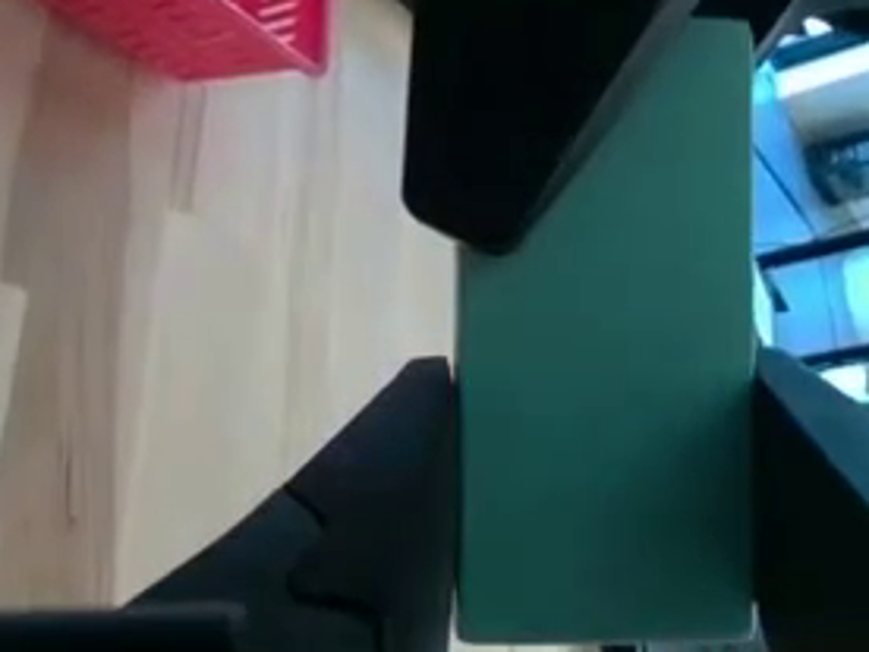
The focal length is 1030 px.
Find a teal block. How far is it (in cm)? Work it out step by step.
Location: (602, 316)
Endpoints: (461, 330), (754, 330)
Size in pixels = 754 - 461 = 293 px
Physical size ~ 2.8 cm
Depth = focal length * physical size / size in pixels = 1030 * 2.8 / 293 = 9.8 cm
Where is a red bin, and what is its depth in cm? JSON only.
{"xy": [225, 17], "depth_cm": 31.5}
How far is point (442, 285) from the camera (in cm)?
49.1
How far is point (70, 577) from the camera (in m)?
0.277
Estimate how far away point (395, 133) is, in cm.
48.7
